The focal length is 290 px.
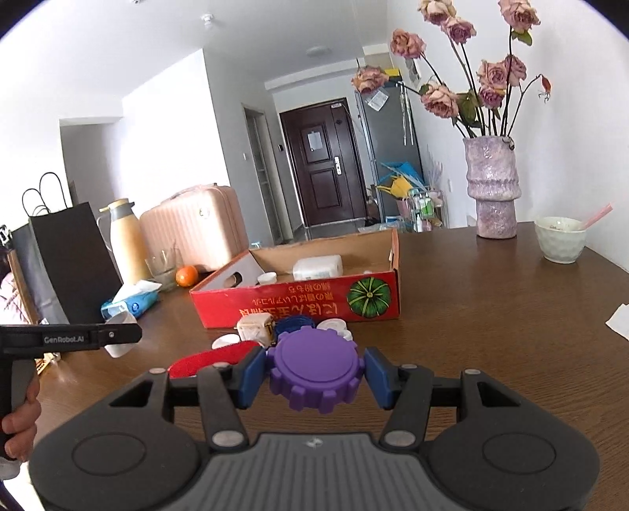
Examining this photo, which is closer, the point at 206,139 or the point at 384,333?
the point at 384,333

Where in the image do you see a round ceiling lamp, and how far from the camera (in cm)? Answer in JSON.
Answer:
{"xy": [319, 51], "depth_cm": 302.8}

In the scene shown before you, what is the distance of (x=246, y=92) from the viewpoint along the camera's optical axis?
3.262 meters

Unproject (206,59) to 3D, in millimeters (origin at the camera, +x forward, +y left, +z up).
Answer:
(2303, 1195, 2436)

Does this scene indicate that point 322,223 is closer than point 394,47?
No

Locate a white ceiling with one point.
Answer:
(195, 45)

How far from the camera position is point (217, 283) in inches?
20.19

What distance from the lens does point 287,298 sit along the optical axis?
1.324 feet

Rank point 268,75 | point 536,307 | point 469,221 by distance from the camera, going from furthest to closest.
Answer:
point 268,75, point 469,221, point 536,307

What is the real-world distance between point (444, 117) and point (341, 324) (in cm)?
41.7

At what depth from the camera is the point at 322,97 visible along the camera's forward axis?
161.75 inches

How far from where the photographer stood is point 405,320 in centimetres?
37.0

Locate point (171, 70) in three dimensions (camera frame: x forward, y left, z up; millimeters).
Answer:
(2341, 1645, 2421)

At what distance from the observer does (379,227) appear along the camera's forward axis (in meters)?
2.918

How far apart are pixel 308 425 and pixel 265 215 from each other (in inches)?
144.26

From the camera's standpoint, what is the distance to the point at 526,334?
27.2cm

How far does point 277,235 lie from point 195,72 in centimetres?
248.8

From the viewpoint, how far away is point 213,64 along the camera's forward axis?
2454 millimetres

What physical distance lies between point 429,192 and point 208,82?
248.7cm
